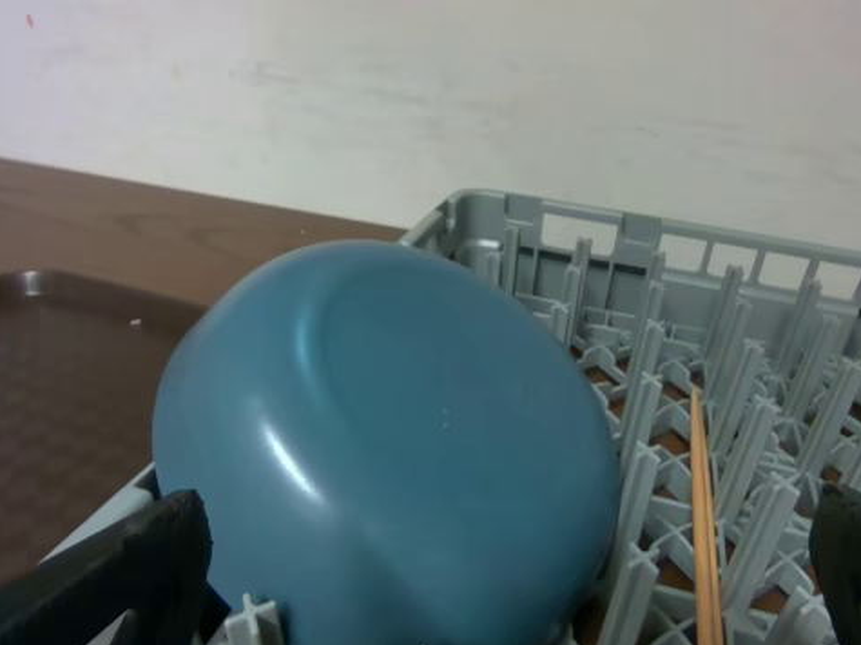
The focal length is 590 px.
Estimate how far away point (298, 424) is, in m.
0.183
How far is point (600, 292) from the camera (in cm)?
49.6
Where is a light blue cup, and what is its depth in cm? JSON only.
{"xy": [379, 426], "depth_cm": 19.4}
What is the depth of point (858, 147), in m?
0.518
